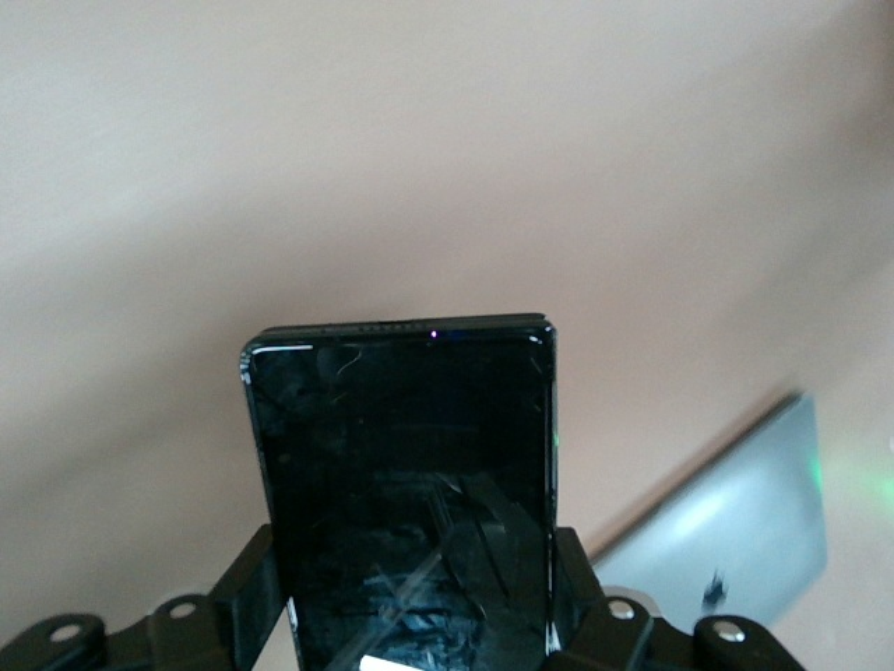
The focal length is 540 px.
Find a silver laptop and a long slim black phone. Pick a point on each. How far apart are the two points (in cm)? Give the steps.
Silver laptop: pixel (734, 544), depth ≈ 45.2 cm
Long slim black phone: pixel (405, 434), depth ≈ 13.1 cm
Difference across the image ≈ 29.0 cm
Depth difference = 45.2 − 13.1 = 32.1 cm
Straight-line distance = √(difference across the image² + depth difference²) = √(29.0² + 32.1²) = 43.3 cm
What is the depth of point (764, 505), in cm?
46.2
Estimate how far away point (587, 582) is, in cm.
12.1
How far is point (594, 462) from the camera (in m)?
0.364
